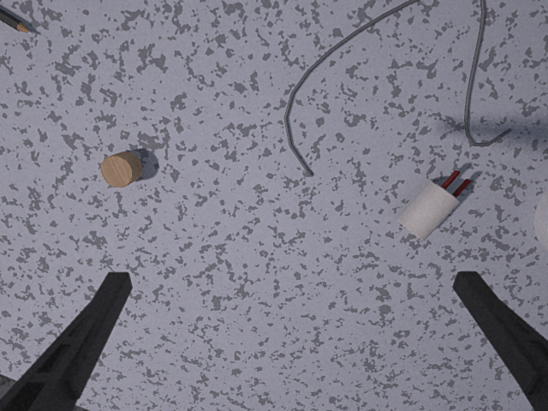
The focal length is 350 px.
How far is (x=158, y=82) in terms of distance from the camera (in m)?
0.292

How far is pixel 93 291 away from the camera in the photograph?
353 mm

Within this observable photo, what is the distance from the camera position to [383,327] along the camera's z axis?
35.9 centimetres

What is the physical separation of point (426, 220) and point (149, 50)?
26.8 centimetres

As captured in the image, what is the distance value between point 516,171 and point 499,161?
0.062ft

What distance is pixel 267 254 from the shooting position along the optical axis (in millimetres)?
337

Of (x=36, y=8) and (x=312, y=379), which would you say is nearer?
(x=36, y=8)

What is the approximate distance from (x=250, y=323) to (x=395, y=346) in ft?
0.505

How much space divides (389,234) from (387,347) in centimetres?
12.8

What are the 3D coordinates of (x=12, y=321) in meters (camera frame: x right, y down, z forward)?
(-0.275, 0.122, 0.366)

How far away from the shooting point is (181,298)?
35.4 cm

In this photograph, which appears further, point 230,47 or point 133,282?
point 133,282

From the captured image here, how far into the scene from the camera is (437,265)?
33.7 cm

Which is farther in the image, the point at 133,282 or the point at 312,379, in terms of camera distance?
the point at 312,379

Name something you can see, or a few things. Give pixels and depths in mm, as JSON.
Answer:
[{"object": "plug", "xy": [431, 207], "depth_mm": 288}, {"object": "cylinder", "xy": [121, 169], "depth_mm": 292}]

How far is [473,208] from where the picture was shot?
0.319 metres

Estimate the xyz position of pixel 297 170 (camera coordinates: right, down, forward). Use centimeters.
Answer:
(2.1, -3.1, 31.2)

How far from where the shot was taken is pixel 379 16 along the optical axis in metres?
0.271
